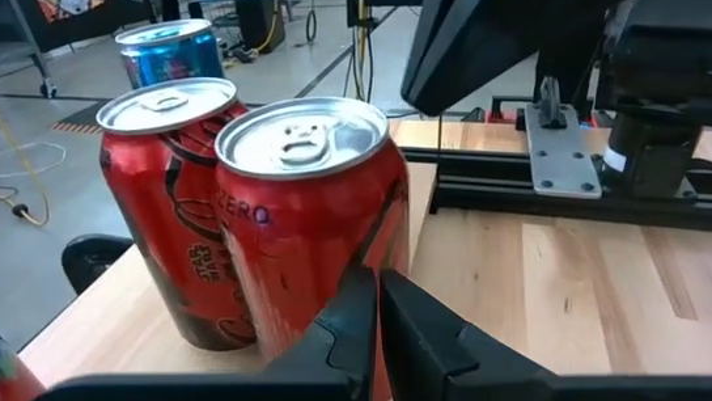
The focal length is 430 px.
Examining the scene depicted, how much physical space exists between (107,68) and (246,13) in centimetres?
143.5

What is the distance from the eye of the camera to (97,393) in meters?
0.03

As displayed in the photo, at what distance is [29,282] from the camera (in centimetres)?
159.9

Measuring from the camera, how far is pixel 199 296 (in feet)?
0.60

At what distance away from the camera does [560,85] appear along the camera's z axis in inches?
20.40

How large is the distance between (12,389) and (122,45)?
0.17 m

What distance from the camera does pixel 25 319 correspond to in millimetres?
1442

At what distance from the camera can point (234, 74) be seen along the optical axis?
11.799ft

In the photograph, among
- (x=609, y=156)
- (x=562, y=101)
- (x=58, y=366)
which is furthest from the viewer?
(x=562, y=101)

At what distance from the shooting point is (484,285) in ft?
0.99

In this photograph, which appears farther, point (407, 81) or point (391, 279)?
point (407, 81)

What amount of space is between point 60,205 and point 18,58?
6.644 feet

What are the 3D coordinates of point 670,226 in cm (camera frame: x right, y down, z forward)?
(24.4, 2.0, 33.7)

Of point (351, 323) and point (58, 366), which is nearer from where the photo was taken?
point (351, 323)

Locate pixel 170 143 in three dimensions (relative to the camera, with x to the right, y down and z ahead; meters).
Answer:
(-0.066, -0.020, 0.148)

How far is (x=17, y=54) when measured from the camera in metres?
3.22

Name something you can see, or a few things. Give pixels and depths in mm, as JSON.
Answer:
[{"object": "blue can", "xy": [169, 49], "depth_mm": 217}, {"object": "red Zero can", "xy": [308, 222], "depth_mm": 116}]

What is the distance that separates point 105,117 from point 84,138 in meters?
3.08
